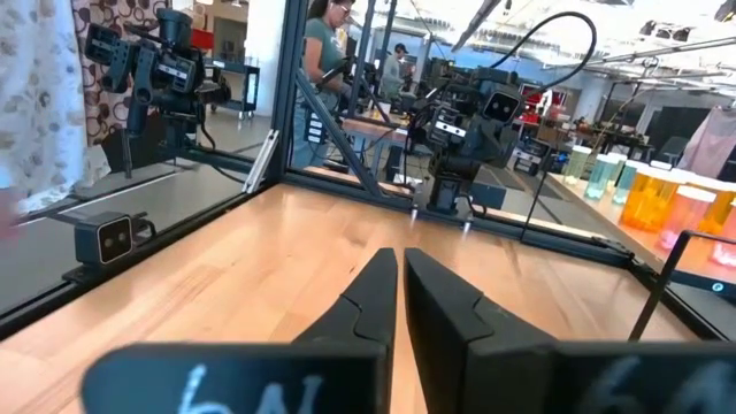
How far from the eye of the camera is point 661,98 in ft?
13.78

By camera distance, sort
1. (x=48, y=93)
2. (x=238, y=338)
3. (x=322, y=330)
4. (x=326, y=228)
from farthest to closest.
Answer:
(x=48, y=93)
(x=326, y=228)
(x=238, y=338)
(x=322, y=330)

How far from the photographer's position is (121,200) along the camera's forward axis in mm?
571

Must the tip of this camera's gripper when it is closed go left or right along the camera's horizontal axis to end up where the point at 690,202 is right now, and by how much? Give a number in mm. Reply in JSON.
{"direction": "right", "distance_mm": 292}

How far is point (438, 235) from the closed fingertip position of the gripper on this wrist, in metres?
0.59

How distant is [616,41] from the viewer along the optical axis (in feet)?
13.37

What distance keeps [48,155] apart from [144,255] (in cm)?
241.5

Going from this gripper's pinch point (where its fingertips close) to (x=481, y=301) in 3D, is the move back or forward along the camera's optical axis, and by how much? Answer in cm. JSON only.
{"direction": "back", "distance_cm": 3.5}

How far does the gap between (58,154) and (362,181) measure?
239.5 cm

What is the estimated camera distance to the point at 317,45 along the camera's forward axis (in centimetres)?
193.3

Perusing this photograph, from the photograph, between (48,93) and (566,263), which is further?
(48,93)

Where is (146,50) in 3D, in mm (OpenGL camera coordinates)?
(-352, 251, -596)

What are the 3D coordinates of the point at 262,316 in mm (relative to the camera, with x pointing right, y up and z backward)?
(-103, -112, -374)

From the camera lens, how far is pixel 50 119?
7.043 ft

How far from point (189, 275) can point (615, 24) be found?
5.08 m

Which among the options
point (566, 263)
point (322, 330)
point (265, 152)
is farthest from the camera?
point (265, 152)

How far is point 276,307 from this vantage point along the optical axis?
15.48 inches

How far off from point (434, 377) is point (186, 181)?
0.72 m

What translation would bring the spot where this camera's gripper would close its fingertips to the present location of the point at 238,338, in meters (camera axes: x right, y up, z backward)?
(-0.125, -0.102, -0.228)

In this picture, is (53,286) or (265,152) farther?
(265,152)

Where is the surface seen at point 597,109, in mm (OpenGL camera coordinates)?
(2725, 1124, -4340)

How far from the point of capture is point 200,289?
396 millimetres

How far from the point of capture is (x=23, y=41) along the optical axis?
75.00 inches

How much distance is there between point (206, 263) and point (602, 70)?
5.05 m

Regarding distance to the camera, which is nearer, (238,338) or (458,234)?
(238,338)

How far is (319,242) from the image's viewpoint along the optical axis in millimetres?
566

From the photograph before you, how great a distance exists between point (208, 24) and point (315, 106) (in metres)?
3.63
